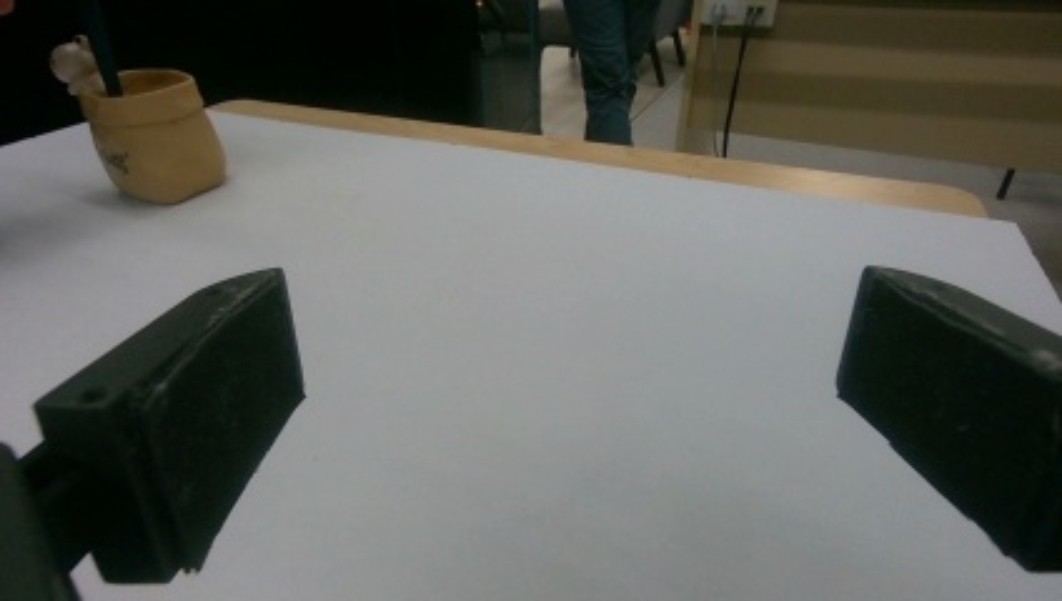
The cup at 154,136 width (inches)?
3.1 inches
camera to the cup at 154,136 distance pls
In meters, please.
0.367 meters
